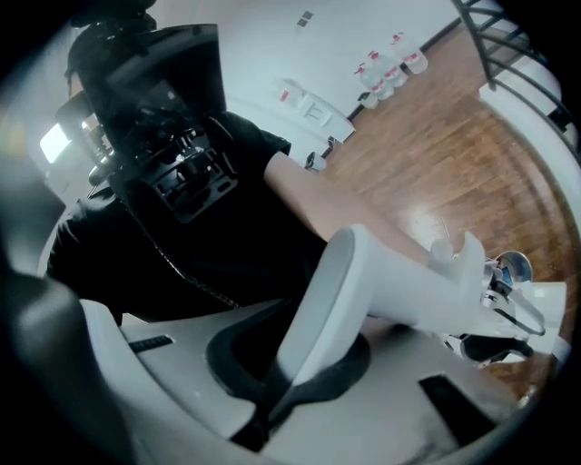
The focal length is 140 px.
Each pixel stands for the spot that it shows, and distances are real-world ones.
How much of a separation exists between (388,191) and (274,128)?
183.3 centimetres

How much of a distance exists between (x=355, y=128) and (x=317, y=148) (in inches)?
28.05

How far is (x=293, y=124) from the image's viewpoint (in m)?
1.79

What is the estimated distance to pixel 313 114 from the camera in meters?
1.49

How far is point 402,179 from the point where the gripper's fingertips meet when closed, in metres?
1.41

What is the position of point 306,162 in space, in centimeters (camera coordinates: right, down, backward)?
(27.1, -119.9, -229.9)

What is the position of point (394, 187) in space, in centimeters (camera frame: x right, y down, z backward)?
(93.6, -37.8, -104.4)

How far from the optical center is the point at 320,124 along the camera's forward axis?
1610 millimetres

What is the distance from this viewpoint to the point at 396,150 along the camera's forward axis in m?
1.03

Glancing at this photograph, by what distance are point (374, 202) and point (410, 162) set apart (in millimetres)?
506

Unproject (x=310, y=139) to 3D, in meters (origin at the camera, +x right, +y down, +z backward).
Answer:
(0.305, -1.461, -1.989)

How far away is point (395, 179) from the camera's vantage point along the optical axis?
3.414 ft

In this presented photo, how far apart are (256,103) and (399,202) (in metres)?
2.15

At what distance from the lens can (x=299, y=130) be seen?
1863 mm

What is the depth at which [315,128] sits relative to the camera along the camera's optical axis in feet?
5.97

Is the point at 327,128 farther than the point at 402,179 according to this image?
Yes

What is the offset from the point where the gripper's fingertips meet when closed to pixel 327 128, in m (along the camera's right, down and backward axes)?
(0.515, -1.473, -1.541)

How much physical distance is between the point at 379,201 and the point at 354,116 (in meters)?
1.50

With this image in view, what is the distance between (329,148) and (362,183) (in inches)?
43.56

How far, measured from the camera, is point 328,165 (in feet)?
6.74

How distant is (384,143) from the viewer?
116.3 cm
